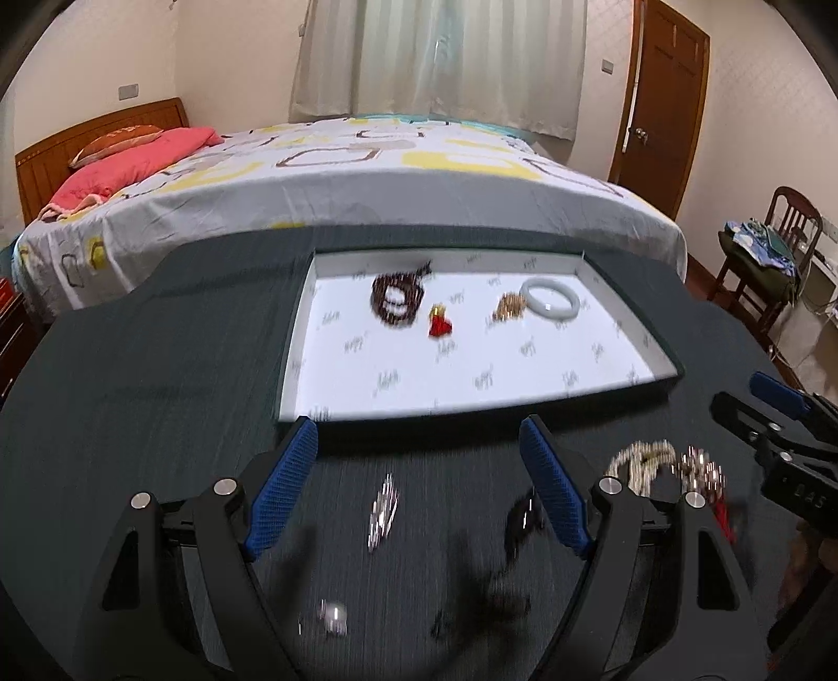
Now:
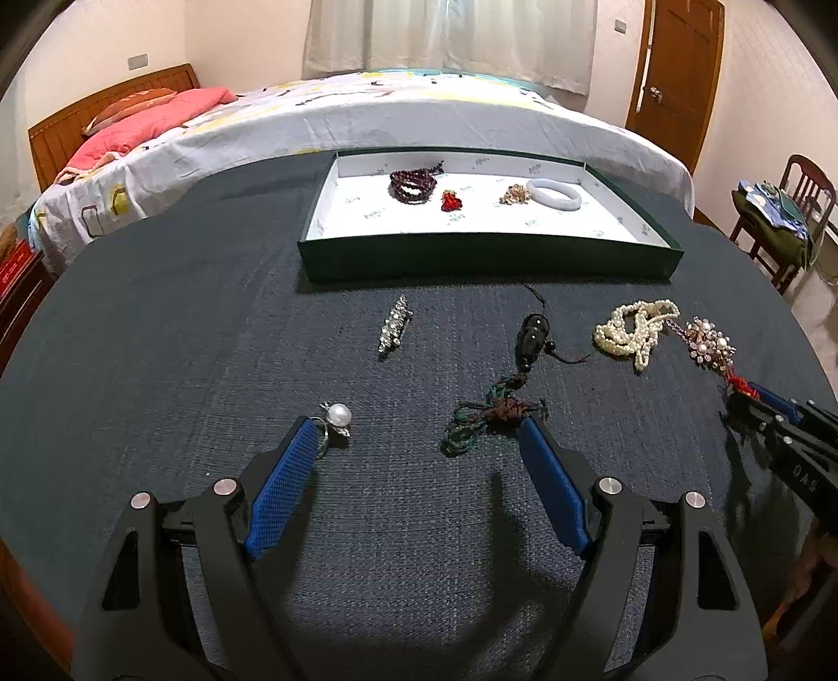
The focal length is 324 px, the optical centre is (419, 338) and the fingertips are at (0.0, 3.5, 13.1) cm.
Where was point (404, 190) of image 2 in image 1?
[388, 309]
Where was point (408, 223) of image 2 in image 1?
[393, 361]
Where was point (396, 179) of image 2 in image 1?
[379, 291]
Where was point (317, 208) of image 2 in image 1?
[292, 339]
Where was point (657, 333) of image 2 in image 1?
[650, 483]
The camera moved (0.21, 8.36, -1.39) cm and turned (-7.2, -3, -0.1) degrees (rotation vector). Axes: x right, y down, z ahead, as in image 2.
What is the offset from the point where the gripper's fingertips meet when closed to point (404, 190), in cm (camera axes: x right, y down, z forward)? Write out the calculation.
Match in image 1: (388, 309)
Lens distortion: too large to triangulate
Depth by eye ≈ 29.5 cm
Right of the camera ≈ -1.5 cm
Down from the camera ≈ -14.5 cm
Offset = (right, down, depth) - fingertips = (-1.5, -14.5, 29.5) - (0.0, 3.5, 13.1) = (-1.5, -18.0, 16.4) cm
Between the fingers? no
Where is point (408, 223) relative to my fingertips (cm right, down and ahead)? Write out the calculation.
Match in image 1: (393, 361)
Lens distortion: small
Without the rotation = (393, 361) rotated by (7.2, 3, 0.1) degrees = (410, 320)
Disparity in y = 320 - 223 = 97 px
Pixels from centre = 320 - 338 = -18 px
Depth = (focal length * move down - pixels from centre * move ahead) / disparity = (324 * 8.36 - (-18) * (-1.39)) / 97 = (2708.64 - 25.02) / 97 = 2683.62 / 97 = 27.7 cm
Right of the camera ≈ -1.0 cm
Down from the camera ≈ -10.2 cm
Offset = (right, down, depth) - fingertips = (-1.0, -10.2, 27.7) - (0.0, 3.5, 13.1) = (-1.0, -13.7, 14.6) cm
Between the fingers? no
